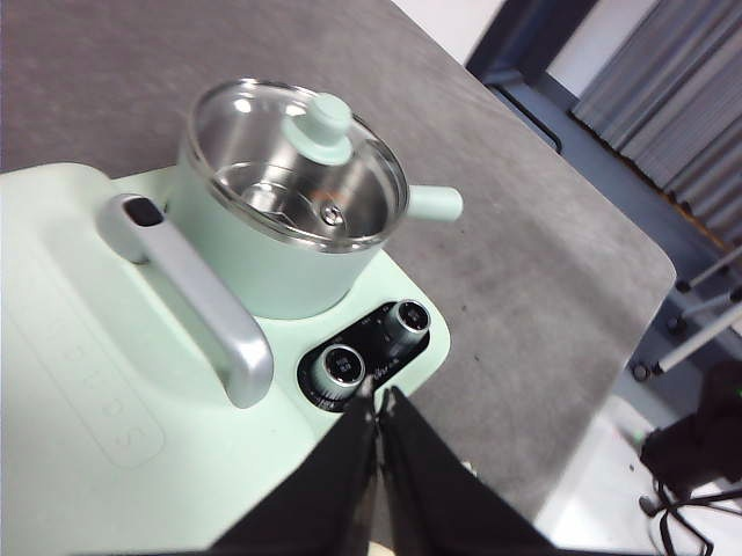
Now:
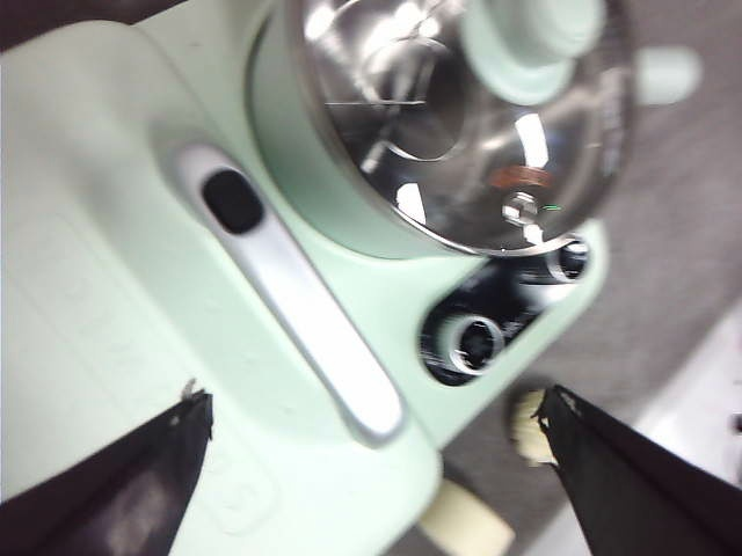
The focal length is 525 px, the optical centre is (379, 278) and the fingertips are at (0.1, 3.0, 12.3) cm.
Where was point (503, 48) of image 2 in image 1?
[310, 139]
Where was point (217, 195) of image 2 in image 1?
[134, 208]
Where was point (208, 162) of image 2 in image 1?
[130, 195]
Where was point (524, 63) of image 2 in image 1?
[324, 144]
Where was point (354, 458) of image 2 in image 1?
[236, 420]
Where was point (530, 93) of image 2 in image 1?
[332, 158]
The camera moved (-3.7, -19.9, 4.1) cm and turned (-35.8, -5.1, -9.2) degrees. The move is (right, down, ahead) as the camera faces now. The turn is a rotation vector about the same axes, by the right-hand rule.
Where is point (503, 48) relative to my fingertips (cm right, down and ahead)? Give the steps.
In image 1: (310, 139)
Lens distortion: small
With the camera's turn undone = (310, 139) rotated by (35.8, 5.1, 9.2) degrees = (407, -369)
Disparity in y = -369 − 48 = -417 px
Pixels from centre = -369 − 278 = -647 px
Depth = (focal length × move down − pixels from centre × move ahead) / disparity = (525 × (-19.9) − (-647) × 4.1) / (-417) = (-10447.5 − (-2652.7)) / (-417) = -7794.8 / (-417) = 18.7 cm
Right of the camera = (x − centre x) × depth / focal length = (503 − 379) × 18.7 / 525 = 4.4 cm
Down from the camera = (y − centre y) × depth / focal length = (48 − 278) × 18.7 / 525 = -8.2 cm
Offset = (right, down, depth) − fingertips = (4.4, -8.2, 18.7) − (0.1, 3.0, 12.3) = (4.3, -11.2, 6.4) cm
Between the fingers? no
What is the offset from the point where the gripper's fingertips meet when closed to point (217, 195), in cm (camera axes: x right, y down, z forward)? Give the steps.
In image 1: (134, 208)
Lens distortion: small
With the camera's turn undone = (134, 208) rotated by (35.8, 5.1, 9.2) degrees = (160, -260)
Disparity in y = -260 − 195 = -455 px
Pixels from centre = -260 − 278 = -538 px
Depth = (focal length × move down − pixels from centre × move ahead) / disparity = (525 × (-19.9) − (-538) × 4.1) / (-455) = (-10447.5 − (-2205.8)) / (-455) = -8241.7 / (-455) = 18.1 cm
Right of the camera = (x − centre x) × depth / focal length = (217 − 379) × 18.1 / 525 = -5.6 cm
Down from the camera = (y − centre y) × depth / focal length = (195 − 278) × 18.1 / 525 = -2.9 cm
Offset = (right, down, depth) − fingertips = (-5.6, -2.9, 18.1) − (0.1, 3.0, 12.3) = (-5.7, -5.9, 5.8) cm
Between the fingers? no
